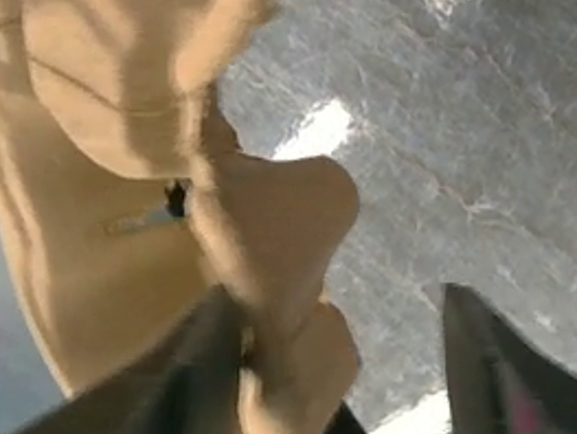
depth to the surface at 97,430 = 8.8 centimetres
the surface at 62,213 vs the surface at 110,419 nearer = the surface at 110,419
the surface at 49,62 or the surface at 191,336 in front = the surface at 191,336
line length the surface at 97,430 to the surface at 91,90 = 7.8 centimetres
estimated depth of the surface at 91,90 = 15.1 centimetres
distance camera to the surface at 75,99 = 15.4 centimetres
